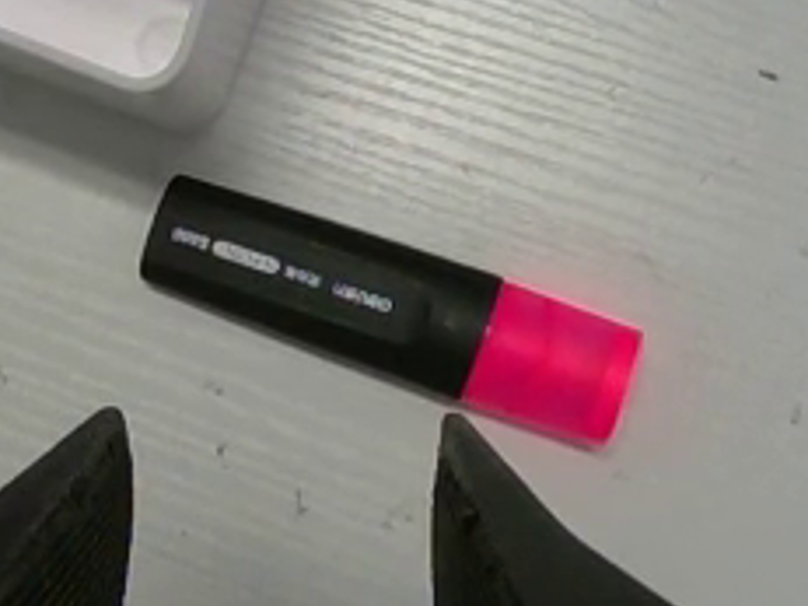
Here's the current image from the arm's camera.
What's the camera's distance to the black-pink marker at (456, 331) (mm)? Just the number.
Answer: 283
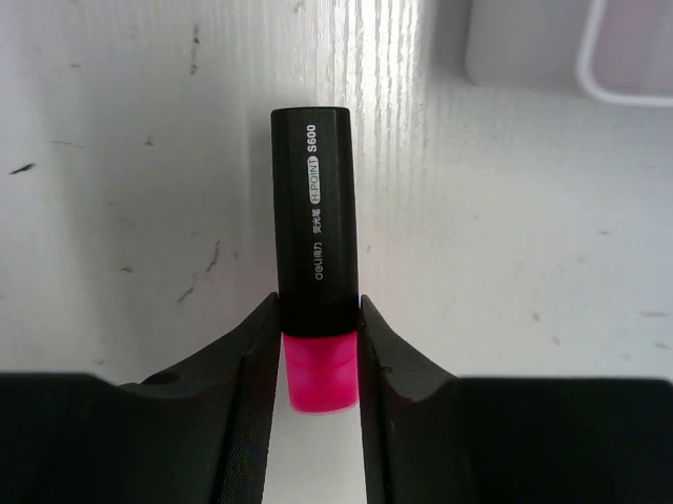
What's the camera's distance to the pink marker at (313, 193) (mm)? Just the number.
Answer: 128
